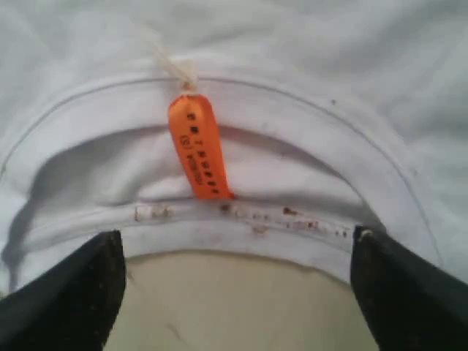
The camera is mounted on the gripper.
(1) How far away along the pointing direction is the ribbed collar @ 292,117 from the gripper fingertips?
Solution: About 1.6 in
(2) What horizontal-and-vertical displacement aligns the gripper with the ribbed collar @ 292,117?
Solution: Right: 0.9 in and up: 1.5 in
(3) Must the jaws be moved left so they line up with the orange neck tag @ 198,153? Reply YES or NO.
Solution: YES
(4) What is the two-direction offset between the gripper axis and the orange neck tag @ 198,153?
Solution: Left: 0.6 in and up: 1.0 in
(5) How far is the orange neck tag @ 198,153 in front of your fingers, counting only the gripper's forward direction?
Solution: About 1.1 in
